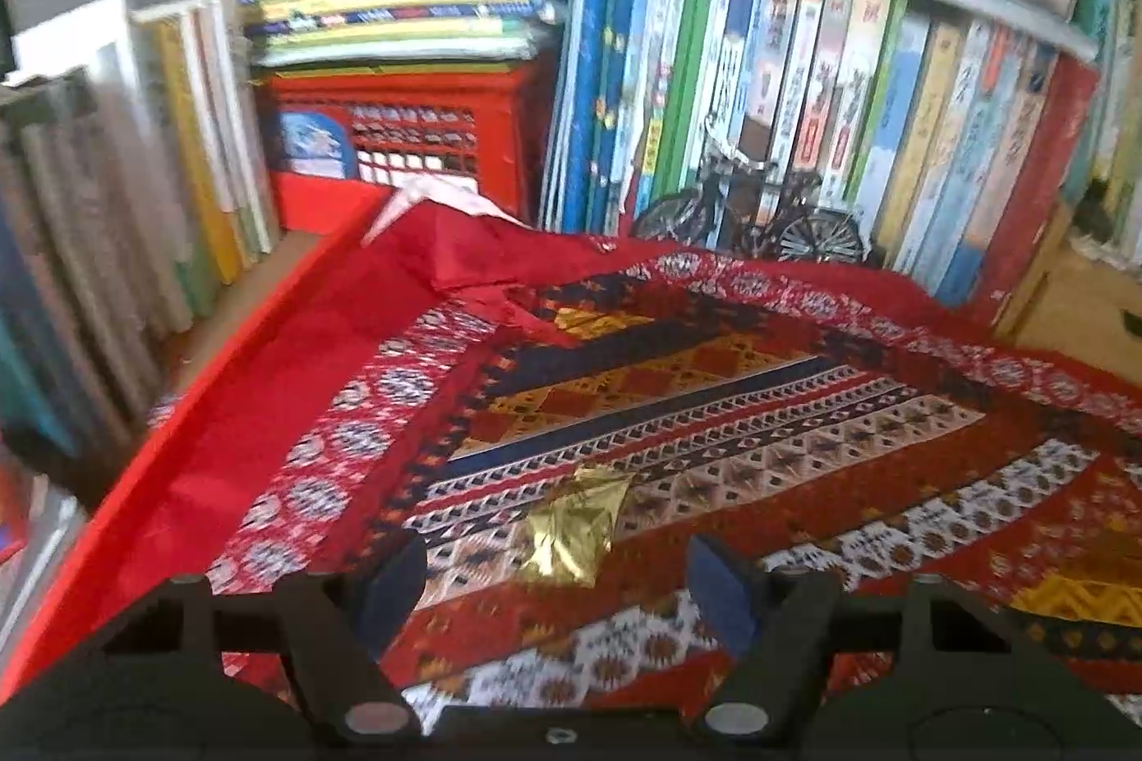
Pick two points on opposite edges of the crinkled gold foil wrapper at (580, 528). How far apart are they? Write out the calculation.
Real size ≈ 4.1 cm
Opposite edges: (528, 512), (612, 539)
Size in the image = √((612 − 528)² + (539 − 512)²) = 88 px
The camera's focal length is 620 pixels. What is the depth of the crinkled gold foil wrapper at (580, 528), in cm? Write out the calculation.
Depth = focal length × real size ÷ size in the image = 620 × 4.1 ÷ 88 = 28.9 cm
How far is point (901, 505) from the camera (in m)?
0.30
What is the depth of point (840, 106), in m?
0.35
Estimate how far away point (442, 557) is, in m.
0.28
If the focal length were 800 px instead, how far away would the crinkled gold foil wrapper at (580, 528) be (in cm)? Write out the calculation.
Depth = focal length × real size ÷ size in the image = 800 × 4.1 ÷ 88 = 37.3 cm
